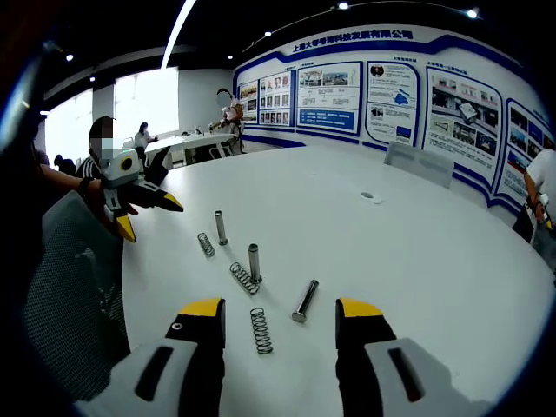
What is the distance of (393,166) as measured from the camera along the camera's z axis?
34.75 inches

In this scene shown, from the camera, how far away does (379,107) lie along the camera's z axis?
1640 mm

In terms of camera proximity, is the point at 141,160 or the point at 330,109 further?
the point at 141,160

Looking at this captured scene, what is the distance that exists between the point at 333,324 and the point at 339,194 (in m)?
0.371

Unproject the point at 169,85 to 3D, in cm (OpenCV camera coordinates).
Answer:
(-257.1, -297.0, 284.8)

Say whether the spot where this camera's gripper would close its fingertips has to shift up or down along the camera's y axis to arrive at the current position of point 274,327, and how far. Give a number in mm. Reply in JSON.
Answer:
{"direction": "down", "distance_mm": 59}

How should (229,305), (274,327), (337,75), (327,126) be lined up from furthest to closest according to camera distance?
(327,126), (337,75), (229,305), (274,327)

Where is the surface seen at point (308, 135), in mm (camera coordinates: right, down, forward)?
(430, -1229, 2670)

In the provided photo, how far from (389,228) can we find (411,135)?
1869mm

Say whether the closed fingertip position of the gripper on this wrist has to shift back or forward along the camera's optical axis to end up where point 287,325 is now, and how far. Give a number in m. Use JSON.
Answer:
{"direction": "forward", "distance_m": 0.047}

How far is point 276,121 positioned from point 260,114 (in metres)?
0.583

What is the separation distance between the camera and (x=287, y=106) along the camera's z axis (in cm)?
277.6

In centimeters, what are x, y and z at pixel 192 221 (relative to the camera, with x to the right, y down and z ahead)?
(-18.3, 1.6, 34.6)

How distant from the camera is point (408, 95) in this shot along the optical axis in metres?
1.291

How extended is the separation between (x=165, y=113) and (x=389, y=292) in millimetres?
4728

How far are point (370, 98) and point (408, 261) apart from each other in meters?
2.202

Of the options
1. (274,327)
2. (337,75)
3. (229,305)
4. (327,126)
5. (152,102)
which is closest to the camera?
(274,327)

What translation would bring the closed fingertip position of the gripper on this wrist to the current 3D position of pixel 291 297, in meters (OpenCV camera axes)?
(0.008, 0.039, 0.080)

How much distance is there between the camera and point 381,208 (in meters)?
0.419

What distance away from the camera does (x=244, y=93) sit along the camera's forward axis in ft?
11.723

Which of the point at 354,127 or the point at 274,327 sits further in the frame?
the point at 354,127

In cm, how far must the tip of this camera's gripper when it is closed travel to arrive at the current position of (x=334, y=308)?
10.0

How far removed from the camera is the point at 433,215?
398 millimetres

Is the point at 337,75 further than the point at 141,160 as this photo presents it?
No

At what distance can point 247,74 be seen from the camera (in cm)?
326.8

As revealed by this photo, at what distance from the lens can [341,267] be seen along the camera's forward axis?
0.823ft

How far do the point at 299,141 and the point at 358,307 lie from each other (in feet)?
10.032
